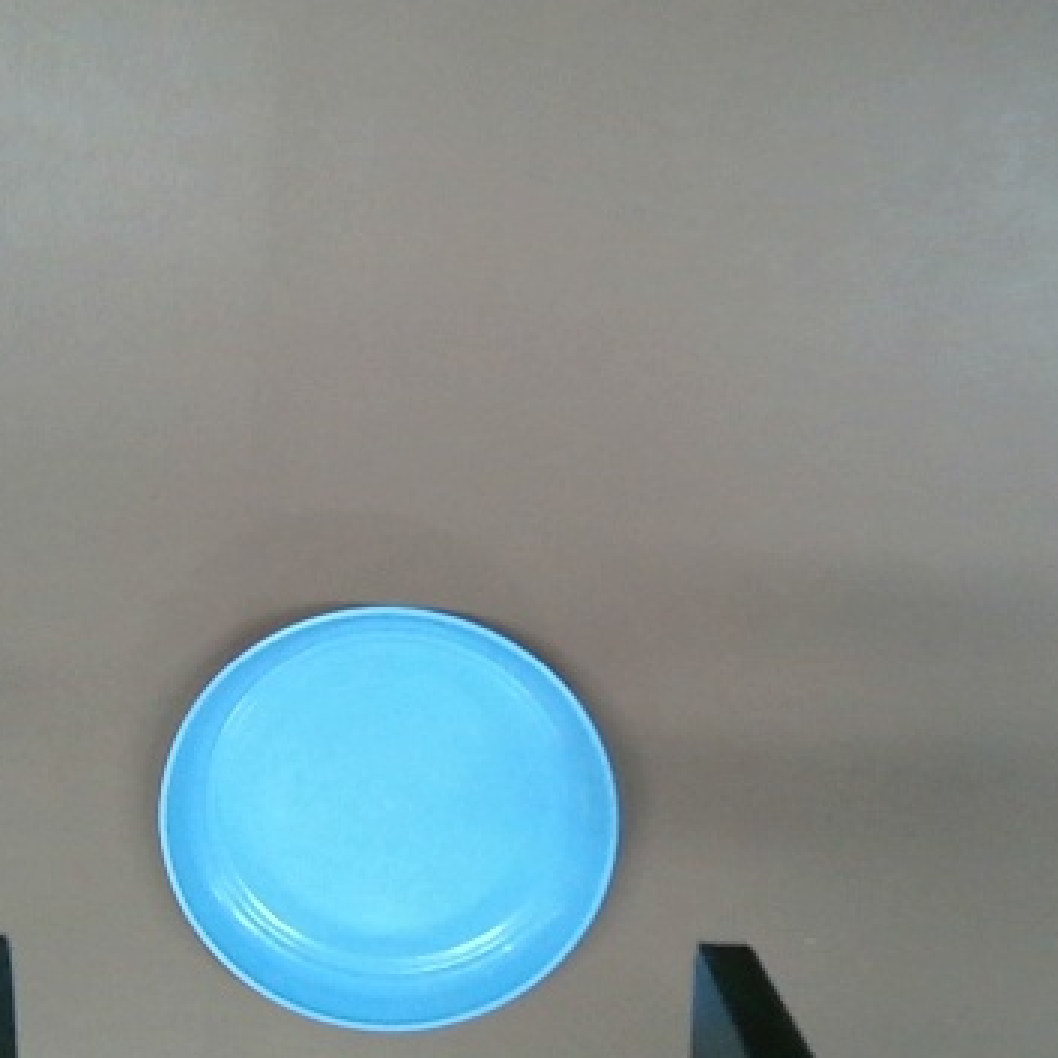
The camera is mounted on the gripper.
Before I do anything, I need to know how wide the blue plate is. Roughly is fine. Reply in plain English.
Answer:
Just about 20 centimetres.
